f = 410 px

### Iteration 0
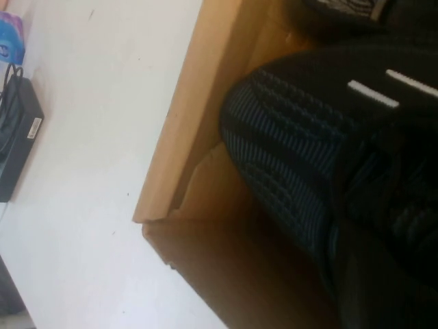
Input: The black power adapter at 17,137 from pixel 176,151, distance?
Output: about 550 mm
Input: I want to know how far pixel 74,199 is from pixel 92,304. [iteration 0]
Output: about 156 mm

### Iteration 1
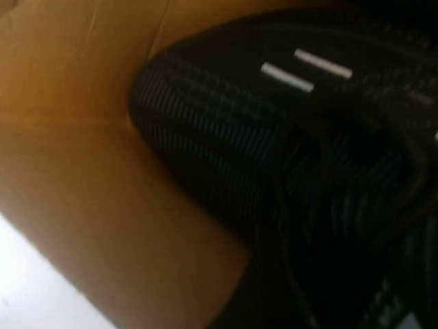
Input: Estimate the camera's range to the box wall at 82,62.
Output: about 209 mm
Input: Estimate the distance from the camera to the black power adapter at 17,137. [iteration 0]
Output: about 679 mm
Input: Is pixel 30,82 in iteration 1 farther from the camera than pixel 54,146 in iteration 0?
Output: no

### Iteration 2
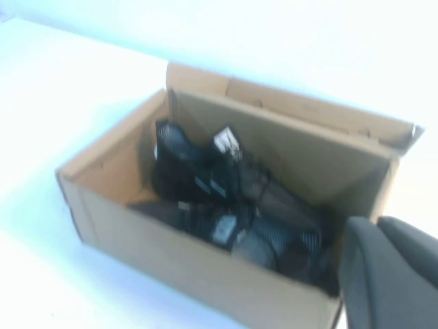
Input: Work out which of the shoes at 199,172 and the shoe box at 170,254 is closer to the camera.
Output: the shoe box
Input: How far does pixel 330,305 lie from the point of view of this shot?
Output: about 337 mm
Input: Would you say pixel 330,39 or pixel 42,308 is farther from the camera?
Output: pixel 330,39
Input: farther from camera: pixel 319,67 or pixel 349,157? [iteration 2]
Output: pixel 319,67
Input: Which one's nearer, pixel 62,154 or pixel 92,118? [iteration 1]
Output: pixel 62,154
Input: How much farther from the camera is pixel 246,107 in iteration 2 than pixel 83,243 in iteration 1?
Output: 392 mm
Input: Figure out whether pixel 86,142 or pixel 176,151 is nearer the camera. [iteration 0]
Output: pixel 176,151
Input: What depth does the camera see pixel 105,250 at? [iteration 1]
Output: about 147 mm
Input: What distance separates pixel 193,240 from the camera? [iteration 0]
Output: about 233 mm
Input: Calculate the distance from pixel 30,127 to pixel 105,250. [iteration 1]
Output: about 84 mm
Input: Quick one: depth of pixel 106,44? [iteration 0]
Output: about 595 mm
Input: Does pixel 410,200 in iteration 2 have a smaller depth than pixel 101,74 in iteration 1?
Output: no
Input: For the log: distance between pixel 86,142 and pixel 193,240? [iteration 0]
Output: about 413 mm
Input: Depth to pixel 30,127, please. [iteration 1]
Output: about 196 mm
